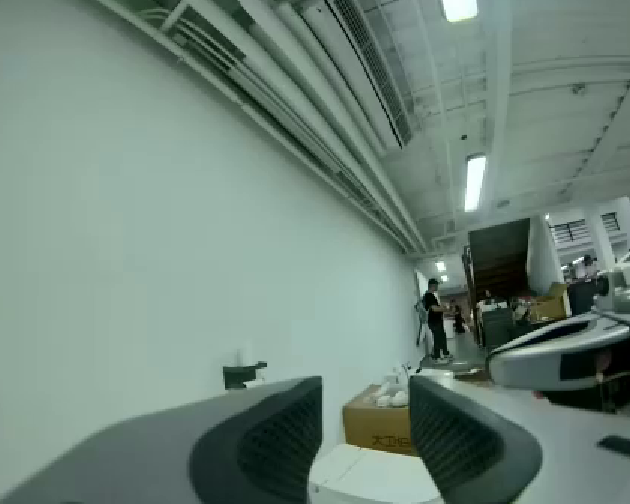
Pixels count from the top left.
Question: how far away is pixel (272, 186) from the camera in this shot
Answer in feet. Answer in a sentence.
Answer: The camera sees pixel (272, 186) at a depth of 4.5 feet.

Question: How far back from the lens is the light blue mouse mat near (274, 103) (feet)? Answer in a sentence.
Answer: No light blue mouse mat in view, so I can't say.

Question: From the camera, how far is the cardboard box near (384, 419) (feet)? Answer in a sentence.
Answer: In this image, the depth of the cardboard box near (384, 419) is roughly 3.7 feet.

